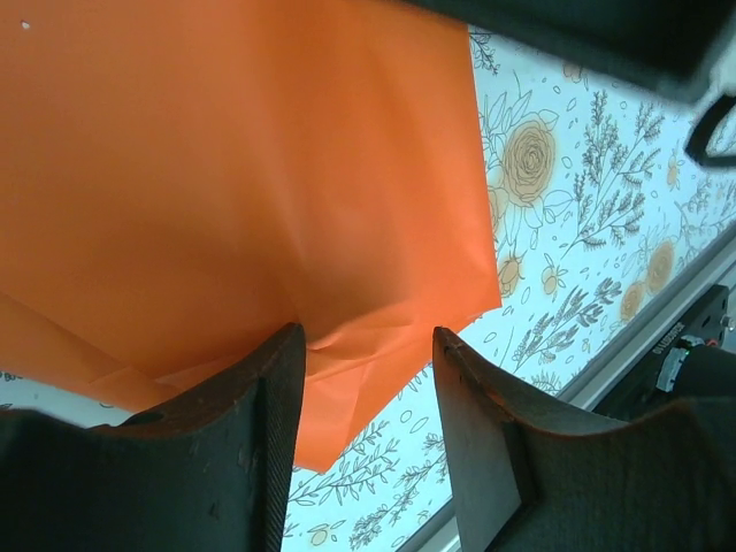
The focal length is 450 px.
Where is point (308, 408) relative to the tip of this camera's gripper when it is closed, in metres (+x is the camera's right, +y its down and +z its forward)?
(-0.021, 0.029, 0.013)

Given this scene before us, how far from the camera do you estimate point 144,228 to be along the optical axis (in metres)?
0.12

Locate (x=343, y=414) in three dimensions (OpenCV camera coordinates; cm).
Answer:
(-0.8, 5.3, 17.3)

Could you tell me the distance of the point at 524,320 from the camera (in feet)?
0.79

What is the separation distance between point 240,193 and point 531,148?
0.473 feet

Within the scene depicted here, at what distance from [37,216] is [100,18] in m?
0.05

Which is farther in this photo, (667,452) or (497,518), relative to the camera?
(497,518)

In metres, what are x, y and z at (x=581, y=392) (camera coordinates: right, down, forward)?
(0.145, 0.077, 0.297)

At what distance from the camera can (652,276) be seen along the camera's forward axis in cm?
31.9

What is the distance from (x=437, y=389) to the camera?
0.435 ft

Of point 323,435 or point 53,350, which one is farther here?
point 323,435

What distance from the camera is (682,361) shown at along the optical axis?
0.34m

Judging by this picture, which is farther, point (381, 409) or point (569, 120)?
point (569, 120)

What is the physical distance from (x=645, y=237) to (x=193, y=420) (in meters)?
0.32

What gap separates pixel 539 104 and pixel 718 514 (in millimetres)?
209

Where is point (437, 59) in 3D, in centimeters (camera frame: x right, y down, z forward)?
(2.7, -7.9, 16.2)

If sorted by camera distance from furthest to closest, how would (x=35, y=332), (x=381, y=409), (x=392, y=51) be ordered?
(x=381, y=409)
(x=392, y=51)
(x=35, y=332)

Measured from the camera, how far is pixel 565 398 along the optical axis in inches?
11.26

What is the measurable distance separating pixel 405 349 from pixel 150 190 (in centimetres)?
11.0

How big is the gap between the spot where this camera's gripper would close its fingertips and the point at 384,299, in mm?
23

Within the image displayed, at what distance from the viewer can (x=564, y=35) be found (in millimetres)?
91

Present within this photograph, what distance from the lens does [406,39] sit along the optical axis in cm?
15.3

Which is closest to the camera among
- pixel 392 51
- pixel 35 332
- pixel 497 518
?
pixel 497 518

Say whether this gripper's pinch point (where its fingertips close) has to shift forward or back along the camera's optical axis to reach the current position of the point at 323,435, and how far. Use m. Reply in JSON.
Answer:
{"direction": "forward", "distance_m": 0.022}

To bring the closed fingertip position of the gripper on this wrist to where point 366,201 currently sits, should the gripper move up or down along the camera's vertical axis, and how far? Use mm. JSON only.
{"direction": "up", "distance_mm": 45}

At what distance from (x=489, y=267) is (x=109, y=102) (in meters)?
0.16

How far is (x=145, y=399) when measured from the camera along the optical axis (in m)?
0.13
